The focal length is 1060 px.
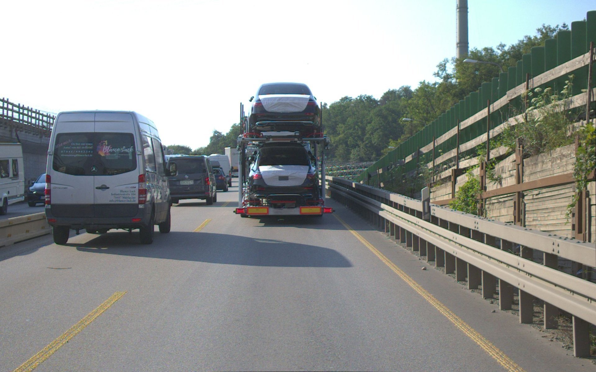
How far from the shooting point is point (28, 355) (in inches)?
344

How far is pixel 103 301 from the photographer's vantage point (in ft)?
40.6

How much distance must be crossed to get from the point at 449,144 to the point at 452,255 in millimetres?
8906

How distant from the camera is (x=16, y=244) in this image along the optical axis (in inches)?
807

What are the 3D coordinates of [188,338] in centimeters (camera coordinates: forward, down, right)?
(977, 143, -99)

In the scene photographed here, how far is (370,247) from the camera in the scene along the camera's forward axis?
67.4ft

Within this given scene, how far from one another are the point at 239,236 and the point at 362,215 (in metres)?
9.10

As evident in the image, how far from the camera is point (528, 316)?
37.0 feet

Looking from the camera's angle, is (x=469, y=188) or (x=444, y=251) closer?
(x=444, y=251)

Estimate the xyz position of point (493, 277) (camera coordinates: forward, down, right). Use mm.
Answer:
(12606, 1130, 2336)

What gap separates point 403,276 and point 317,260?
8.79 ft

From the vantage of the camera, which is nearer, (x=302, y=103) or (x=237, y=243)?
(x=237, y=243)

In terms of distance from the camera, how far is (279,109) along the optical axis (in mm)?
26969

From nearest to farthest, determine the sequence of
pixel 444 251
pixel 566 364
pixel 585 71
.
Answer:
pixel 566 364 < pixel 585 71 < pixel 444 251

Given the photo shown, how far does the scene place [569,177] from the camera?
12395 millimetres

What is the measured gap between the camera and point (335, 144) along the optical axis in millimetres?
29181

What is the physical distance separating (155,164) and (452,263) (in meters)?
6.61

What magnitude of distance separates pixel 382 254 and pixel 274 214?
8.26 metres

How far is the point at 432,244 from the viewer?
18.7 m

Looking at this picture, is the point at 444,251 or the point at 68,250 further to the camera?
the point at 68,250

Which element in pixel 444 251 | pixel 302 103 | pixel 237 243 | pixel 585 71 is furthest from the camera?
pixel 302 103

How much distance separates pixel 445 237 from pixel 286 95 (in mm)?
11248

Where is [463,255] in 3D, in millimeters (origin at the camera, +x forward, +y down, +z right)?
(14247, 978, 2249)
